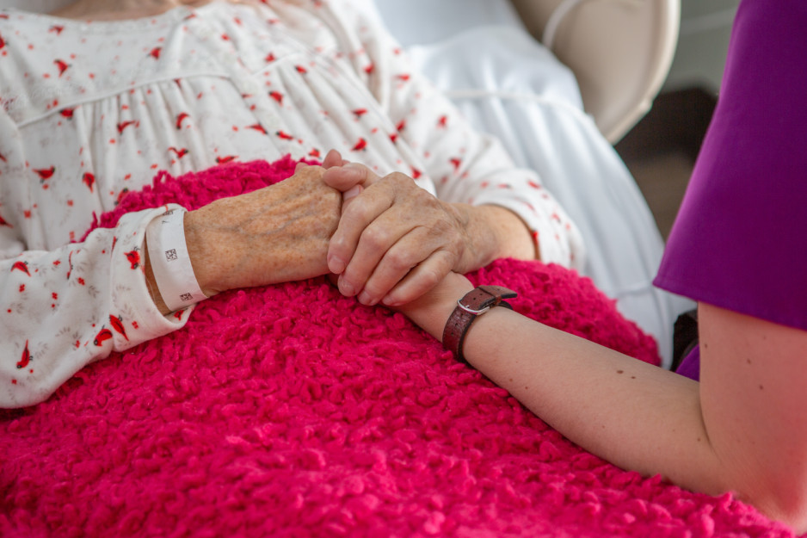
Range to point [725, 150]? 429 millimetres.
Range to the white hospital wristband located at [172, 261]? 530 millimetres.
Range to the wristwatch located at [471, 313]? 548 millimetres.
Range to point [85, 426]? 508 millimetres.
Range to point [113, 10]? 751 millimetres.
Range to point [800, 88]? 415 millimetres.
